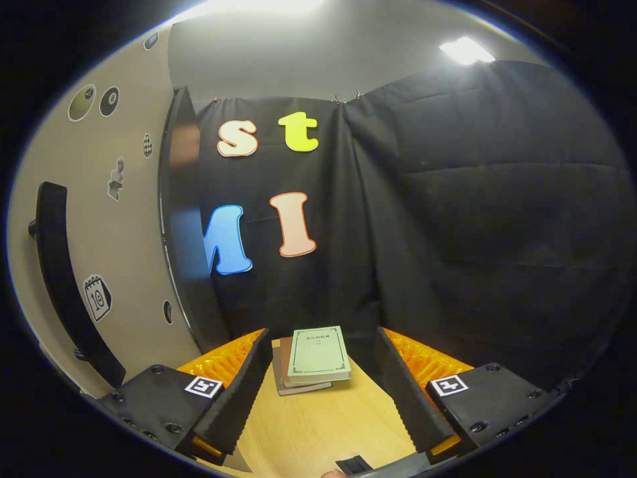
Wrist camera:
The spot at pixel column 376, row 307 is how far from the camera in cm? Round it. 91
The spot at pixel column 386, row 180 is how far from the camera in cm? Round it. 82
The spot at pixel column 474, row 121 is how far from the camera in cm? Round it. 48
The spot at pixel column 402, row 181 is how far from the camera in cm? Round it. 76
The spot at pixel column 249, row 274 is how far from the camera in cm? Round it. 79
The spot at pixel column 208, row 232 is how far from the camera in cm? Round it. 71
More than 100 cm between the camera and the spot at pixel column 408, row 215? no
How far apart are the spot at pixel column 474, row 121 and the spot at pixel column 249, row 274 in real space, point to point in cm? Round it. 108
